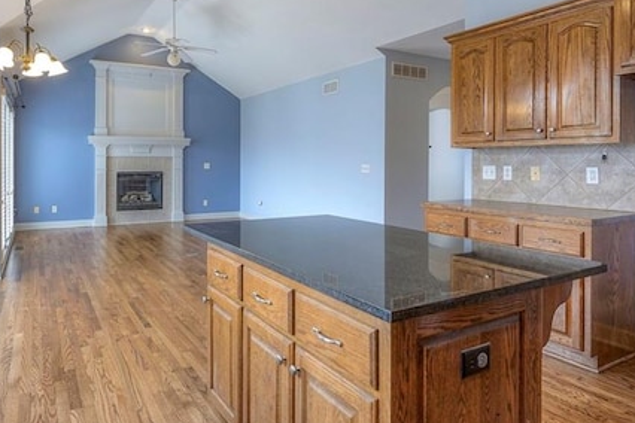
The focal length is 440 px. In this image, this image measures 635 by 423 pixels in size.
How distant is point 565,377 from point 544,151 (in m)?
1.57

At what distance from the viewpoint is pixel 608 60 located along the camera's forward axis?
285cm

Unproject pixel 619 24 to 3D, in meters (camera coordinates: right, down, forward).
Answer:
(1.73, -1.10, 2.73)

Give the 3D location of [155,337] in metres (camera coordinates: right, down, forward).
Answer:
(-1.18, 0.90, 3.15)

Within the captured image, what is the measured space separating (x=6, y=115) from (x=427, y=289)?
20.9 ft

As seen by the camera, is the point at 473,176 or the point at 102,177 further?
the point at 102,177

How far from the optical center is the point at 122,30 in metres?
7.15

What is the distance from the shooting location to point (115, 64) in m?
7.92

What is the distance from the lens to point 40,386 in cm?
239

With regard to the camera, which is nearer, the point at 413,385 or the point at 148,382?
the point at 413,385

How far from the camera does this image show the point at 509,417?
1435mm

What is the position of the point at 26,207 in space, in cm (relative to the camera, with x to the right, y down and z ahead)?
(-530, -6, 742)

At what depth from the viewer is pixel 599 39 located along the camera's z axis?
288 centimetres

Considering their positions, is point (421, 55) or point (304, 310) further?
point (421, 55)

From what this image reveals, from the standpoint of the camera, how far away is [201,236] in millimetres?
1968

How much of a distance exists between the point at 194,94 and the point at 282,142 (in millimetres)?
2434

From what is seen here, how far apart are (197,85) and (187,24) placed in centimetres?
225

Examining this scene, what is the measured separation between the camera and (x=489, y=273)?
142cm

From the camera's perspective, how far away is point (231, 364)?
6.35 ft

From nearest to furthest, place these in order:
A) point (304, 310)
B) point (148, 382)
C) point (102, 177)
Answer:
point (304, 310)
point (148, 382)
point (102, 177)

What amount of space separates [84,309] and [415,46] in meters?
4.94

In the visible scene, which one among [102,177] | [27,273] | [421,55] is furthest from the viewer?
[102,177]

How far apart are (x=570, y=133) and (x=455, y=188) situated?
6.28m
